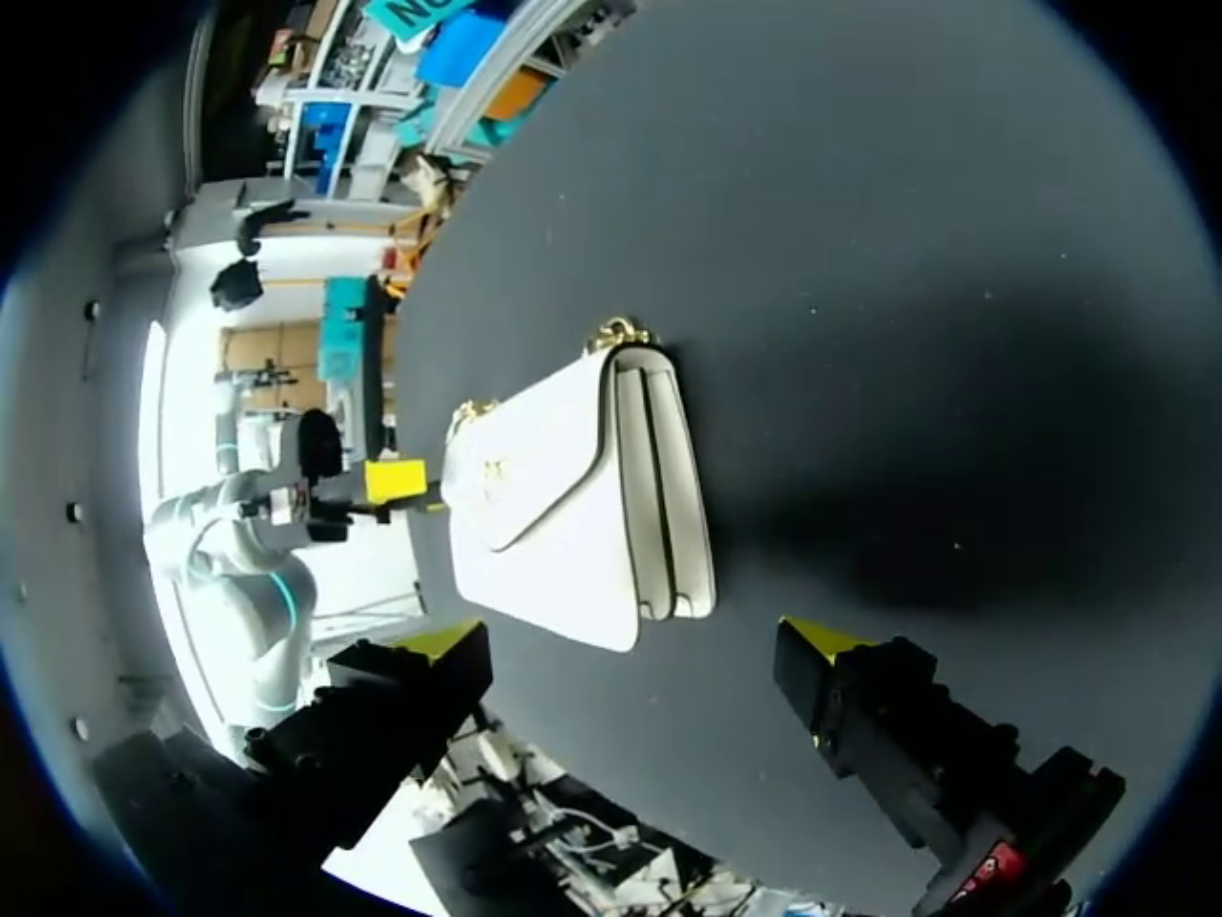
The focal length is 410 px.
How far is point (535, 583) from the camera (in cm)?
20.9
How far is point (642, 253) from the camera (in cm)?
20.3
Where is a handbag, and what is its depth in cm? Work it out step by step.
Position in the image: (573, 499)
Opposite edges: (550, 376), (598, 647)
Size in pixels = √((598 − 550)² + (647 − 376)²) = 275 px
Actual size ≈ 13.1 cm
Distance from the camera = focal length × actual size ÷ size in pixels = 410 × 13.1 ÷ 275 = 19.5 cm
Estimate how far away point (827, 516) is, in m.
0.15
